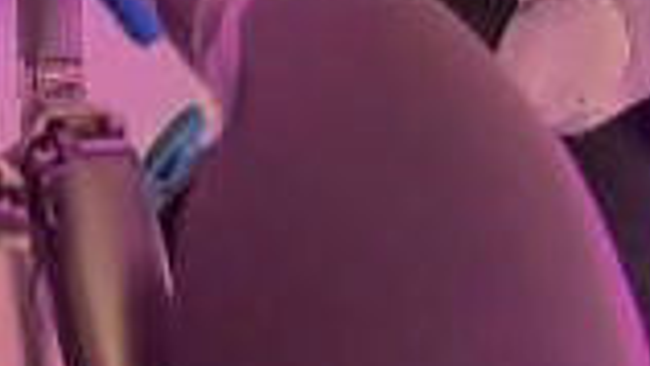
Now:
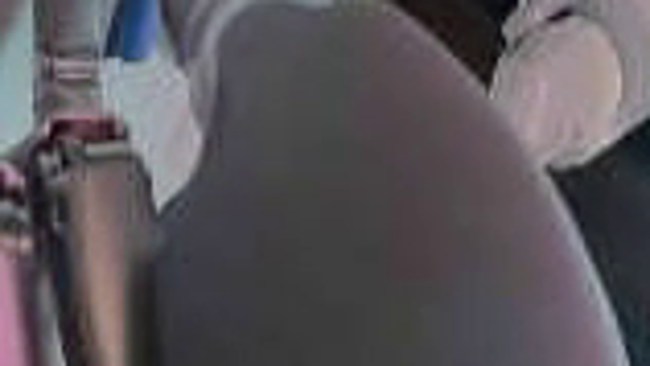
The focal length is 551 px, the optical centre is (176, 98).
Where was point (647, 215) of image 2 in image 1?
out of view
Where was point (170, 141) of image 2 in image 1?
hidden
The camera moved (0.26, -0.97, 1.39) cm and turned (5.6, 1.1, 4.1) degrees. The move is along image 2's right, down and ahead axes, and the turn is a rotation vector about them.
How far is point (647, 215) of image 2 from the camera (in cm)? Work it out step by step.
Same point in image 1: out of view, so can't triangulate
Depth by eye: about 201.3 cm
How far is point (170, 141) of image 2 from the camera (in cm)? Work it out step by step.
Same point in image 1: hidden, so can't triangulate
Depth by eye: about 28.3 cm
